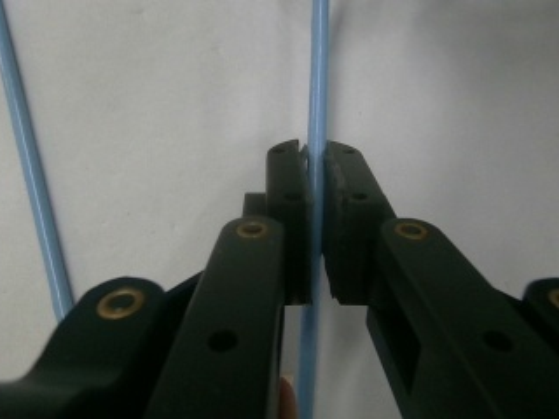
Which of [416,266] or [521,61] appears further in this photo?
[521,61]

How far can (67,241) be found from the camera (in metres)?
0.108

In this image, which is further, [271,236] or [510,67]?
[510,67]

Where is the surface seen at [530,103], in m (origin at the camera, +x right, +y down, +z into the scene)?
(0.080, -0.034, 0.119)

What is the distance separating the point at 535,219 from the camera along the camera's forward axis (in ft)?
0.364

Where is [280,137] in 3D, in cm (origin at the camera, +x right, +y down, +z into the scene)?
(0.0, -2.2, 11.4)

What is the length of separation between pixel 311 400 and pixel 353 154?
65 millimetres

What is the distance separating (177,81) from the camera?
0.119 meters

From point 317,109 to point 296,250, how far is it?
0.043 m

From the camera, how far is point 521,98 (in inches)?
4.70

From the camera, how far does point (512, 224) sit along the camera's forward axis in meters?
0.110

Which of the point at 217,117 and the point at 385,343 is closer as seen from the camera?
the point at 385,343

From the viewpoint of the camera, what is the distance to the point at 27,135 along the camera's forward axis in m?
0.114

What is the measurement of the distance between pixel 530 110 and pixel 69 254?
0.146m

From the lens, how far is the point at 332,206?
0.086 meters

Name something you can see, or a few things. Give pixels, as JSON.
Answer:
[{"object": "blue wire", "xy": [318, 105]}]

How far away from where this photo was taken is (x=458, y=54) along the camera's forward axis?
12.2 cm
